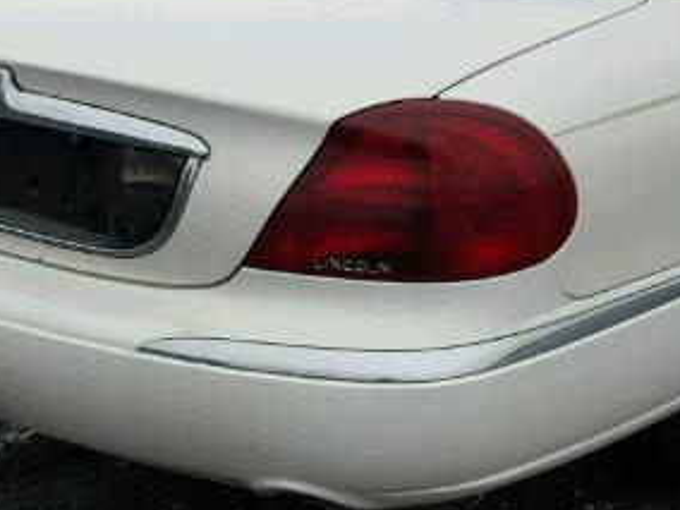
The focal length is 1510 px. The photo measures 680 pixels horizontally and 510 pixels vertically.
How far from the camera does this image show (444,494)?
2421mm

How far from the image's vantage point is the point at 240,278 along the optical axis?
2.41m

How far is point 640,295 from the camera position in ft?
8.46

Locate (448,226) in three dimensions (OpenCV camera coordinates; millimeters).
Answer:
(169, -44, 2326)

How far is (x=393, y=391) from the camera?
7.53ft

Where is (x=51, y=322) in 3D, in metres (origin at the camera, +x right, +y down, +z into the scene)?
(-0.47, 0.11, 2.53)

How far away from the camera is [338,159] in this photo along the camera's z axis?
7.66ft

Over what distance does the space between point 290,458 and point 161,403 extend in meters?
0.23

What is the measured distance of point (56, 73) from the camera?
2.53m

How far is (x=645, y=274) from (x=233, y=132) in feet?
2.49

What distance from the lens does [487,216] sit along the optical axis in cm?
234

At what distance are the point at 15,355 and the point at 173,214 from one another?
380mm

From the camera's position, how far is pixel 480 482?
95.9 inches

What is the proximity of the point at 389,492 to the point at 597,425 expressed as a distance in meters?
0.41

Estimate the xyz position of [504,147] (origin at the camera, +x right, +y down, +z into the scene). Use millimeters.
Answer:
(257, -168, 2343)

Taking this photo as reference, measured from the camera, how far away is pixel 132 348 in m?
2.44

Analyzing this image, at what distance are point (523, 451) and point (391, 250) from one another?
0.40m
